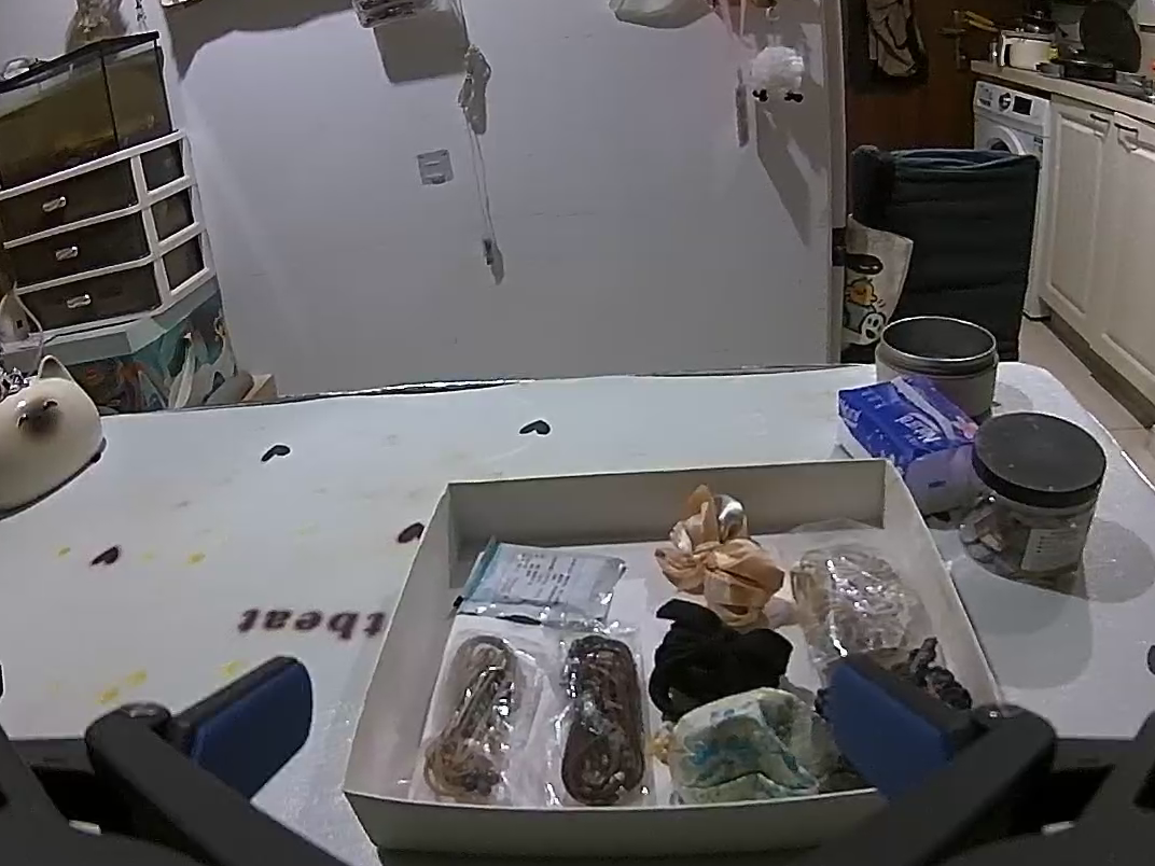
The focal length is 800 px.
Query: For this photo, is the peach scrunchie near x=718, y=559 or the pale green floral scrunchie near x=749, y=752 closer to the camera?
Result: Should be the pale green floral scrunchie.
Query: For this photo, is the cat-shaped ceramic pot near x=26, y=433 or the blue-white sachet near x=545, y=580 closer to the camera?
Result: Should be the blue-white sachet.
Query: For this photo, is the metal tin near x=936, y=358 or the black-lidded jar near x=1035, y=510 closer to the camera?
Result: Should be the black-lidded jar.
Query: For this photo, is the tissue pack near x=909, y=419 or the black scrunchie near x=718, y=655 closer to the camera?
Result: Should be the black scrunchie.
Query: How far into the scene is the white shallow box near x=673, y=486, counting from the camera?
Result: That's 0.562 m.
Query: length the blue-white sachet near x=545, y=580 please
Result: I make the blue-white sachet near x=545, y=580 about 0.101 m.
